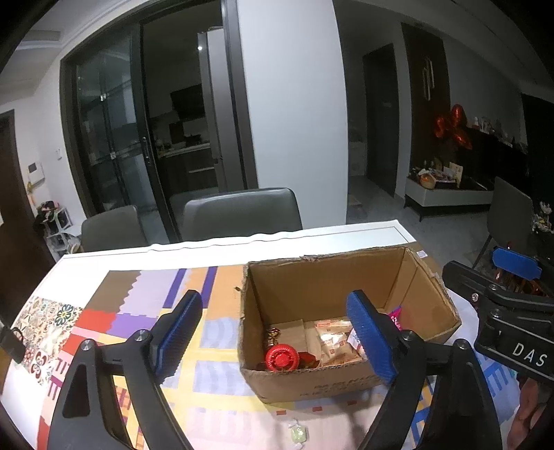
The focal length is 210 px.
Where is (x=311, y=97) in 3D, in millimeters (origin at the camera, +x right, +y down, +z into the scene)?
(217, -809, 1044)

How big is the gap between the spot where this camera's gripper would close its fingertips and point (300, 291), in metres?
0.18

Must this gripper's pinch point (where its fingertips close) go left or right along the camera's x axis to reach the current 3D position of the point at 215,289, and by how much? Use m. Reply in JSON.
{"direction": "left", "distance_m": 0.129}

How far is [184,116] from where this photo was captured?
291.0cm

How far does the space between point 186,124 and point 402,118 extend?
3.25 m

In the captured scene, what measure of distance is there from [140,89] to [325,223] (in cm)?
164.9

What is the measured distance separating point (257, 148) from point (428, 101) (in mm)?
2059

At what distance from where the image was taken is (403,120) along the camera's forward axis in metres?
1.88

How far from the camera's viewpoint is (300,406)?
22.3 cm

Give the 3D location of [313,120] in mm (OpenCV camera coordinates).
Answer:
(231, -682, 1125)

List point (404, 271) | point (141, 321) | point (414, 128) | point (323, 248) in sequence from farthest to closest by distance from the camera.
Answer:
point (414, 128) > point (323, 248) > point (141, 321) > point (404, 271)

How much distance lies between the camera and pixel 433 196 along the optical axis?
175.5cm

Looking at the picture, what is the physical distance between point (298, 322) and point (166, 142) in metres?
3.86

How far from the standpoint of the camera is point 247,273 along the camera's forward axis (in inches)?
9.98

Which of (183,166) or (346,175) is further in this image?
(183,166)

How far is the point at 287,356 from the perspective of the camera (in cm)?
17.0

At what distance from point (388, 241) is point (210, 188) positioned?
3.07 metres

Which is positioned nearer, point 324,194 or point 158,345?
point 158,345

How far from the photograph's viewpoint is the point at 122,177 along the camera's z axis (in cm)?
132.2

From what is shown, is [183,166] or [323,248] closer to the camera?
[323,248]

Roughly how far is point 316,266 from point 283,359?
13.4 centimetres

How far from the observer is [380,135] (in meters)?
2.59

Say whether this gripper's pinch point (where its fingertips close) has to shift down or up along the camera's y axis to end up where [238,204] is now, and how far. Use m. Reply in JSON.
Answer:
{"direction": "up", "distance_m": 0.131}

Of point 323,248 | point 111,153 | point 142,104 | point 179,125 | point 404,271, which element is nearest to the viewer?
point 404,271

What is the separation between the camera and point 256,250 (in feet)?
1.85

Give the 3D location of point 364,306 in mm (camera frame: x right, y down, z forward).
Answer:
(46, 37, 99)

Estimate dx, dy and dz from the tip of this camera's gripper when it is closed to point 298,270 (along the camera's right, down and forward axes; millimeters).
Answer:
(32, 12, 145)
